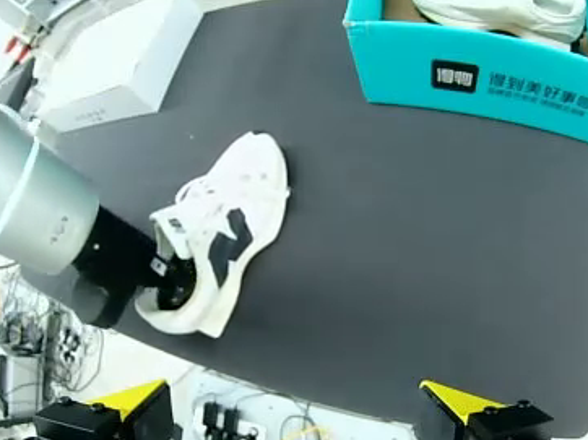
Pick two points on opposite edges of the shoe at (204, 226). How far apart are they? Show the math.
Physical size ≈ 12.4 cm
Edges: (169, 207), (254, 255)
Size in the image = √((254 - 169)² + (255 - 207)²) = 98 px
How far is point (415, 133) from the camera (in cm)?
42.2
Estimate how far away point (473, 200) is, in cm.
38.5
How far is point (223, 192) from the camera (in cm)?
41.0
